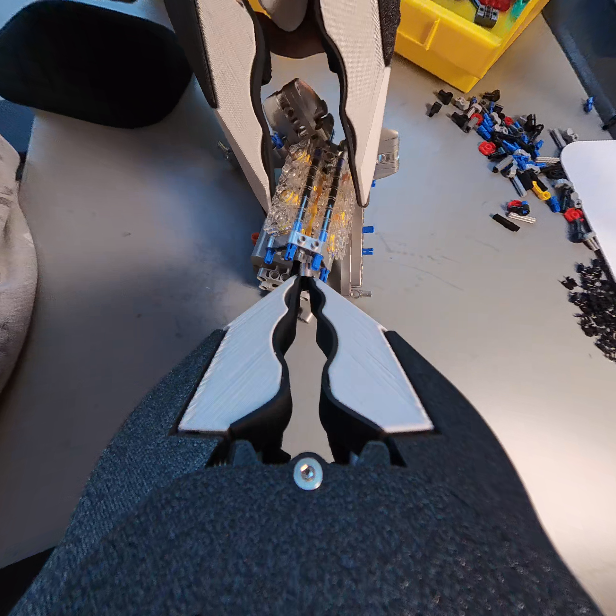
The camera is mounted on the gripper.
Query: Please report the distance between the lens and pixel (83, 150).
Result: 23.5 cm
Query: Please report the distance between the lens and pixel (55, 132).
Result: 23.9 cm
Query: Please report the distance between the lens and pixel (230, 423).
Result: 6.5 cm
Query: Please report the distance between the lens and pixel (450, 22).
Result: 23.4 cm
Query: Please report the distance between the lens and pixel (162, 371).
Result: 18.7 cm
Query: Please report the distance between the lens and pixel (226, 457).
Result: 6.1 cm
